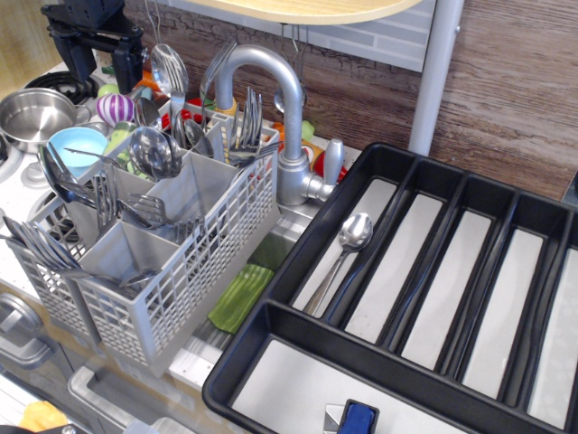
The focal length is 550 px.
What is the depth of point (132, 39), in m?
0.486
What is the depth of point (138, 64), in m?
0.517
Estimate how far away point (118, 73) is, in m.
0.501
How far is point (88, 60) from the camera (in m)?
0.535
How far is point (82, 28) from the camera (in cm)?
47.6
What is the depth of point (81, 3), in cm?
45.7
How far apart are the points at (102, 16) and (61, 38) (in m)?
0.050
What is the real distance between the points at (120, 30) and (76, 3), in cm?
4.0
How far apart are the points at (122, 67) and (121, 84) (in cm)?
2.4
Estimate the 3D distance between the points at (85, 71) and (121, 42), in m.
0.076
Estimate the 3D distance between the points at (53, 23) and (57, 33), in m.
0.014
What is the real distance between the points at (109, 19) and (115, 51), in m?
0.029
